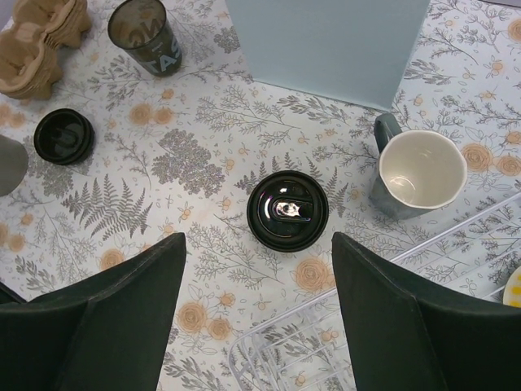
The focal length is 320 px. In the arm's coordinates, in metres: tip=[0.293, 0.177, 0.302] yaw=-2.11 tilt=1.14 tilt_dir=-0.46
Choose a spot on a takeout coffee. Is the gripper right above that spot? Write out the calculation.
Takeout coffee: at (287, 210)
Going straight down, the gripper lands at: (298, 268)
Offset right in the picture ≈ -0.002 m
Offset up in the picture ≈ 0.055 m
Picture right, in the arm's axes = (cos(yaw), sin(yaw)) = (cos(-2.11), sin(-2.11)) = (-0.513, -0.858)
Picture up, in the arm's axes = (-sin(yaw), cos(yaw)) = (0.858, -0.513)
Move = offset right · picture right + offset up · picture up = -0.002 · (-0.513, -0.858) + 0.055 · (0.858, -0.513) = (0.048, -0.026) m
Goal = tip + move = (0.293, 0.177) + (0.048, -0.026) = (0.341, 0.151) m
Distance to move = √(0.048² + (-0.026)²) = 0.055 m
Lined up (within 0.02 m)? 0.055 ≥ 0.02, so no
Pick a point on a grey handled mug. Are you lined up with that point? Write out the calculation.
Grey handled mug: at (415, 175)
Going straight down, the gripper lands at: (298, 268)
Offset right in the picture ≈ 0.140 m
Offset up in the picture ≈ 0.100 m
Picture right, in the arm's axes = (cos(yaw), sin(yaw)) = (cos(-2.11), sin(-2.11)) = (-0.513, -0.858)
Picture up, in the arm's axes = (-sin(yaw), cos(yaw)) = (0.858, -0.513)
Move = offset right · picture right + offset up · picture up = 0.140 · (-0.513, -0.858) + 0.100 · (0.858, -0.513) = (0.014, -0.171) m
Goal = tip + move = (0.293, 0.177) + (0.014, -0.171) = (0.307, 0.006) m
Distance to move = √(0.014² + (-0.171)²) = 0.172 m
Lined up (within 0.02 m)? 0.172 ≥ 0.02, so no
